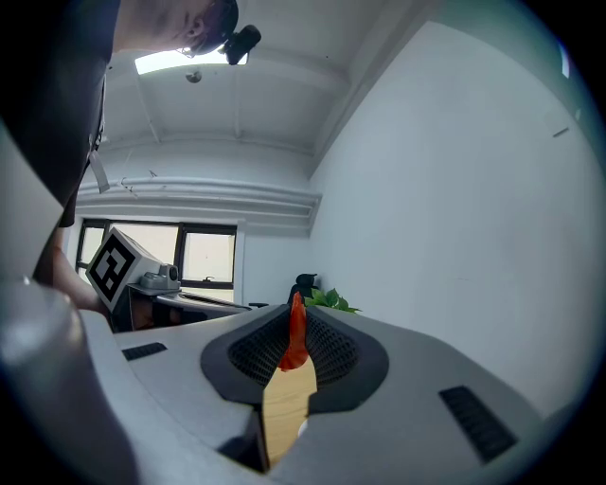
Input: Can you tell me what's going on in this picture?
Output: A fisheye view from a gripper shows a reddish-orange object between its dark textured fingers, with a person leaning in at the left of a white-walled room.
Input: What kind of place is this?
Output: An indoor room with white walls
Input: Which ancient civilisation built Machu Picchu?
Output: Machu Picchu was built by the Inca in the 15th century.
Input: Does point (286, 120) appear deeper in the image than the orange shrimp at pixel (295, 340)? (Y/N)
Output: Y.
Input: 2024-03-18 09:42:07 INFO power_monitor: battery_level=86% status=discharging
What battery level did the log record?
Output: 86%
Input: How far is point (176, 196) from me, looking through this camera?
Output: Along the camera's viewing axis, point (176, 196) is 1.47m out.
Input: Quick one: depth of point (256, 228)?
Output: The depth of point (256, 228) is 1.97m.
